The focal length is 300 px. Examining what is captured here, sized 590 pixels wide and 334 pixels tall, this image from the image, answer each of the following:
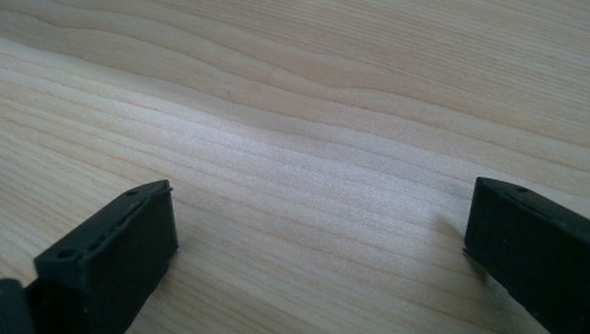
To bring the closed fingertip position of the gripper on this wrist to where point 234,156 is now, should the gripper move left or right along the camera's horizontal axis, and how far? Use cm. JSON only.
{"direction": "left", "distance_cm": 3.1}

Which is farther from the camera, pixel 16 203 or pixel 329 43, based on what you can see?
pixel 329 43

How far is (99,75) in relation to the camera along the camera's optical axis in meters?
0.13

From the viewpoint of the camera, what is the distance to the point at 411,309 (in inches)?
3.48

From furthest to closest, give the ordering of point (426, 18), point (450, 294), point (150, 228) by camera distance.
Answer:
point (426, 18) > point (450, 294) > point (150, 228)

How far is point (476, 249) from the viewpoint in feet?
0.27

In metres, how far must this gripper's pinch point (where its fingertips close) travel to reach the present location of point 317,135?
0.02

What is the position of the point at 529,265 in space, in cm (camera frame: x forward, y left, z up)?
(6.5, -5.1, -2.1)

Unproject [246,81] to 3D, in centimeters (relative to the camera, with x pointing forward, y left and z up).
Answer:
(12.8, 2.0, 3.6)

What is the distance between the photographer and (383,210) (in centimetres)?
10.2

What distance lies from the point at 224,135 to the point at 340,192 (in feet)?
0.16

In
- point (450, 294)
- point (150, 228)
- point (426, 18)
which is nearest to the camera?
point (150, 228)

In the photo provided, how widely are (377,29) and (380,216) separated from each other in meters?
0.09

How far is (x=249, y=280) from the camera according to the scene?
0.302ft

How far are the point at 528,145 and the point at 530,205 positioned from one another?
0.06 m

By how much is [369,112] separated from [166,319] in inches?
3.94

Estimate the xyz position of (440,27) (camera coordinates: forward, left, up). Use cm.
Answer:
(14.3, -7.0, 6.7)

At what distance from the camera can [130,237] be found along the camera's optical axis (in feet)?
0.20

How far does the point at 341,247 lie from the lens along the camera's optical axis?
9.7 cm

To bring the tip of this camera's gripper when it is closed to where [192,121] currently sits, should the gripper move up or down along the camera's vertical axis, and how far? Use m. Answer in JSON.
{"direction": "up", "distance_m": 0.024}

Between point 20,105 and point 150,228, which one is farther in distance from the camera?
point 20,105

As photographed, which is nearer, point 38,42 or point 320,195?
point 320,195

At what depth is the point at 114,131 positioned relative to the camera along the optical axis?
0.12 metres

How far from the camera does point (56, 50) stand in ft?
0.45

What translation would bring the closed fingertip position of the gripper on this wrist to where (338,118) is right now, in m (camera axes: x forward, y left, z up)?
(0.007, -0.009, 0.025)
